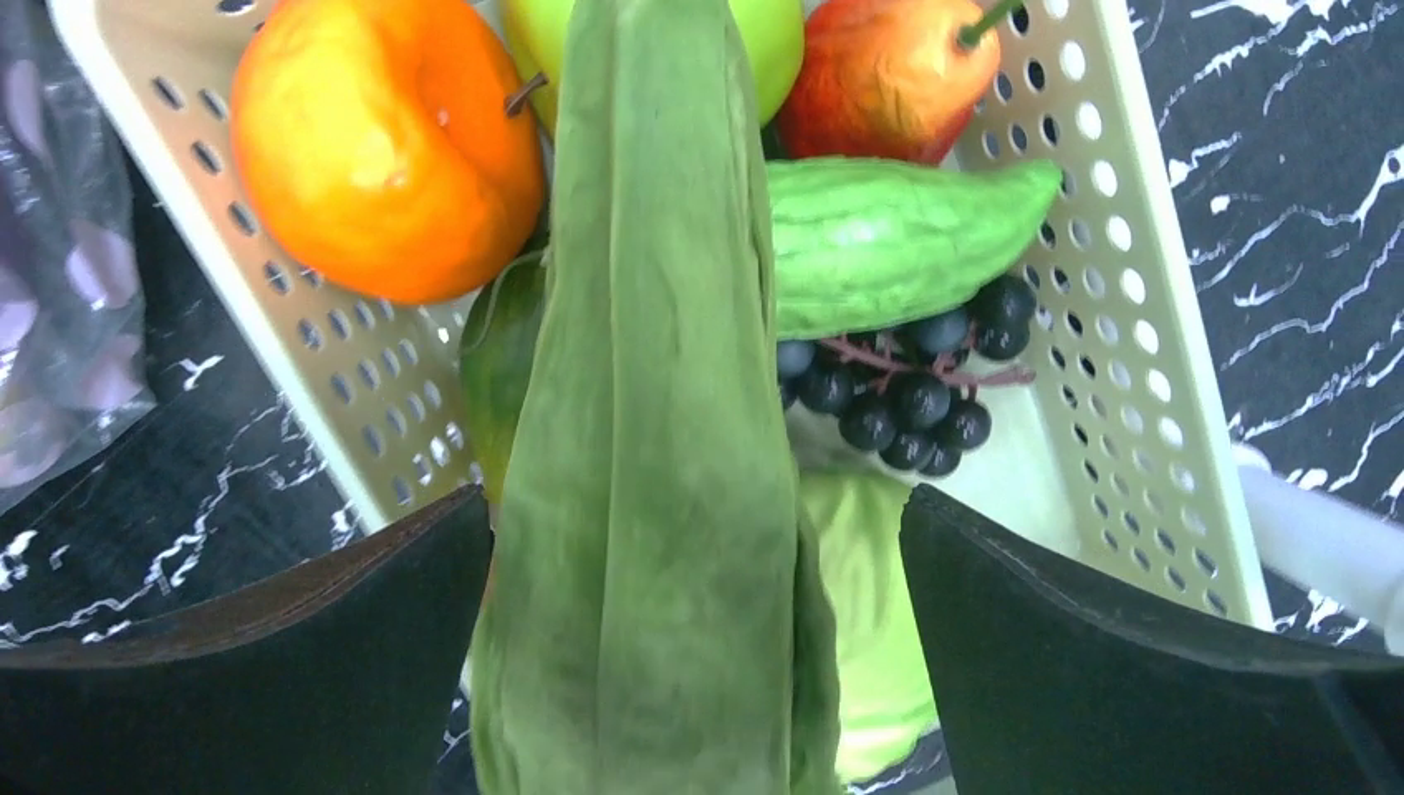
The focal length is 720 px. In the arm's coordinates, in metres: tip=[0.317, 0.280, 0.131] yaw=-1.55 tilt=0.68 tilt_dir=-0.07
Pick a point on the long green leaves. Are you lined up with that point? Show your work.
Long green leaves: at (663, 449)
Where the gripper would land if it went straight down: (694, 496)
Offset right in the picture ≈ -0.007 m
Offset up in the picture ≈ 0.016 m
Picture right, in the arm's axes = (cos(yaw), sin(yaw)) = (cos(-1.55), sin(-1.55)) = (0.021, -1.000)
Picture up, in the arm's axes = (-sin(yaw), cos(yaw)) = (1.000, 0.021)
Move = offset right * picture right + offset up * picture up = -0.007 * (0.021, -1.000) + 0.016 * (1.000, 0.021) = (0.016, 0.007) m
New position = tip + move = (0.317, 0.280) + (0.016, 0.007) = (0.333, 0.287) m
Distance to move = sqrt(0.016^2 + 0.007^2) = 0.017 m
Lined up (within 0.02 m)? 0.017 < 0.02, so yes
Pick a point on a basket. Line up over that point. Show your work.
Basket: at (1144, 332)
Where the gripper would land if it went straight down: (694, 496)
Offset right in the picture ≈ 0.128 m
Offset up in the picture ≈ 0.028 m
Picture right, in the arm's axes = (cos(yaw), sin(yaw)) = (cos(-1.55), sin(-1.55)) = (0.021, -1.000)
Picture up, in the arm's axes = (-sin(yaw), cos(yaw)) = (1.000, 0.021)
Move = offset right * picture right + offset up * picture up = 0.128 * (0.021, -1.000) + 0.028 * (1.000, 0.021) = (0.031, -0.127) m
New position = tip + move = (0.317, 0.280) + (0.031, -0.127) = (0.348, 0.153) m
Distance to move = sqrt(0.031^2 + (-0.127)^2) = 0.131 m
Lined up to begin with (within 0.02 m)? 0.131 >= 0.02, so no
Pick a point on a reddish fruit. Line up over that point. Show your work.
Reddish fruit: at (884, 75)
Where the gripper would land if it went straight down: (694, 496)
Offset right in the picture ≈ 0.050 m
Offset up in the picture ≈ 0.092 m
Picture right, in the arm's axes = (cos(yaw), sin(yaw)) = (cos(-1.55), sin(-1.55)) = (0.021, -1.000)
Picture up, in the arm's axes = (-sin(yaw), cos(yaw)) = (1.000, 0.021)
Move = offset right * picture right + offset up * picture up = 0.050 * (0.021, -1.000) + 0.092 * (1.000, 0.021) = (0.093, -0.048) m
New position = tip + move = (0.317, 0.280) + (0.093, -0.048) = (0.410, 0.232) m
Distance to move = sqrt(0.093^2 + (-0.048)^2) = 0.105 m
Lined up to begin with (within 0.02 m)? 0.105 >= 0.02, so no
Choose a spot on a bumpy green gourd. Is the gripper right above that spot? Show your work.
Bumpy green gourd: at (896, 240)
Where the gripper would land if it went straight down: (694, 496)
Offset right in the picture ≈ 0.052 m
Offset up in the picture ≈ 0.052 m
Picture right, in the arm's axes = (cos(yaw), sin(yaw)) = (cos(-1.55), sin(-1.55)) = (0.021, -1.000)
Picture up, in the arm's axes = (-sin(yaw), cos(yaw)) = (1.000, 0.021)
Move = offset right * picture right + offset up * picture up = 0.052 * (0.021, -1.000) + 0.052 * (1.000, 0.021) = (0.053, -0.051) m
New position = tip + move = (0.317, 0.280) + (0.053, -0.051) = (0.370, 0.229) m
Distance to move = sqrt(0.053^2 + (-0.051)^2) = 0.074 m
Lined up (within 0.02 m)? 0.074 >= 0.02, so no
